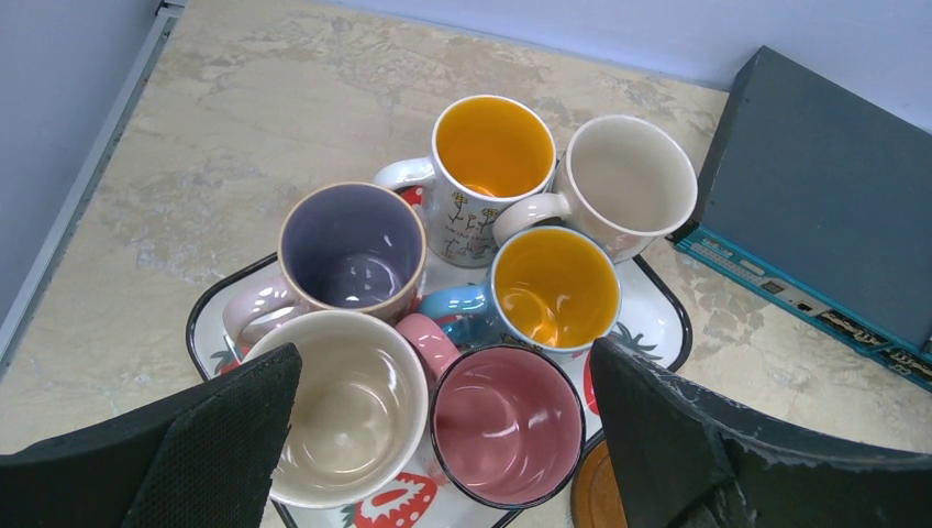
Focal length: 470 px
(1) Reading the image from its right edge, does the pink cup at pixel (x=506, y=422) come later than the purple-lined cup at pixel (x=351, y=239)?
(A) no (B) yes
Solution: (A)
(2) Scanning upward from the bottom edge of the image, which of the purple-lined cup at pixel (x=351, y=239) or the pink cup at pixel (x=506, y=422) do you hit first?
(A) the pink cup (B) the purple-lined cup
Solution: (A)
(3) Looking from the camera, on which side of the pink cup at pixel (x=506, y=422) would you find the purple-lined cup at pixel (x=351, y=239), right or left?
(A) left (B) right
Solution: (A)
